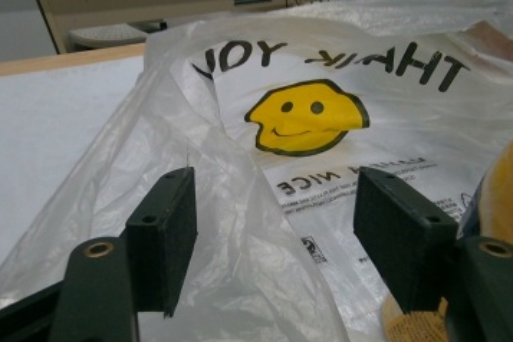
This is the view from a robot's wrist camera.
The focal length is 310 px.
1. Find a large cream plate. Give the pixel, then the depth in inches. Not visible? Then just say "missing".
missing
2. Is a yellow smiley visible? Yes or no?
yes
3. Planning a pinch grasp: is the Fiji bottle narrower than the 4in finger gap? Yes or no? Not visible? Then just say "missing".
missing
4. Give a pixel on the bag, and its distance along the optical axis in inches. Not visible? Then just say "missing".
256,237, 8.0in
